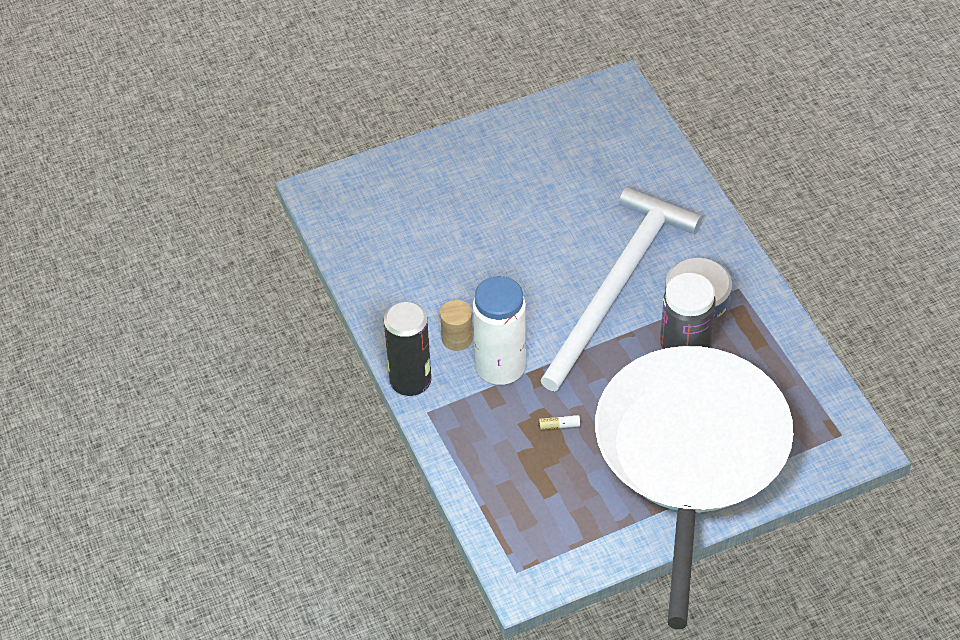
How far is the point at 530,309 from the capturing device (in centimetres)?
268.5

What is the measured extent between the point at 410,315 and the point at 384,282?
21.2 cm

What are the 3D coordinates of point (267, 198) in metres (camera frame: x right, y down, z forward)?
(-0.390, -0.223, 3.802)

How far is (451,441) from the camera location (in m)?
2.562

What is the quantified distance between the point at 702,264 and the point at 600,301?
5.63 inches

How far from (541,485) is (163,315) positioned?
1.305 metres

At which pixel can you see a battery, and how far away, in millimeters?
(559, 422), 2560 millimeters

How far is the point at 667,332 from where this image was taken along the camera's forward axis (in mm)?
2597

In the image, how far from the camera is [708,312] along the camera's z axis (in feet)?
8.402

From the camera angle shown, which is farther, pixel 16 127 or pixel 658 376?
pixel 16 127

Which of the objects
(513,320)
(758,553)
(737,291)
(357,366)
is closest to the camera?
(513,320)

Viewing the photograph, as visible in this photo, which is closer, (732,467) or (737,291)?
(732,467)

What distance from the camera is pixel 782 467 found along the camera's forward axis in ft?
8.119

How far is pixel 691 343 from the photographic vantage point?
8.506ft

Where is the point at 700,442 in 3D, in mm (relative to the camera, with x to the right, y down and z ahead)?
(271, 151, 2548)

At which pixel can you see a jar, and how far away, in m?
(499, 330), 2.515 m

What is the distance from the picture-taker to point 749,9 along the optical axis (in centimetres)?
407.2

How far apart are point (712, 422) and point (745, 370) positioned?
7.7cm

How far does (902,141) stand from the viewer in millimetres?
3853
